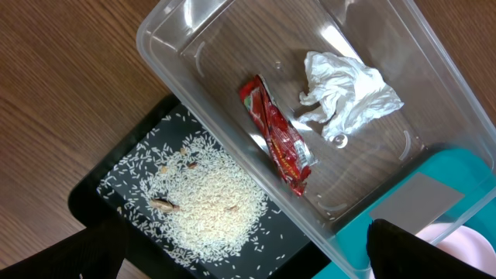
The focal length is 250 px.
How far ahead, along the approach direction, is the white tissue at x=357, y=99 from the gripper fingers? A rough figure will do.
18 cm

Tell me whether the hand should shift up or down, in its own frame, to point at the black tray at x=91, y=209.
down

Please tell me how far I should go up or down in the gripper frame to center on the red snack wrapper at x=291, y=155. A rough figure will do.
down: 7 cm

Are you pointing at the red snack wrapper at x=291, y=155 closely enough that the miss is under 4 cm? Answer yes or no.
no

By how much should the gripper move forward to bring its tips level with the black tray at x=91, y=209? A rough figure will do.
16 cm

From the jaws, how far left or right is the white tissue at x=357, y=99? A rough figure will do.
right: 11 cm

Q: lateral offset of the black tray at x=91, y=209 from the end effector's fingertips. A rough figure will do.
left: 19 cm

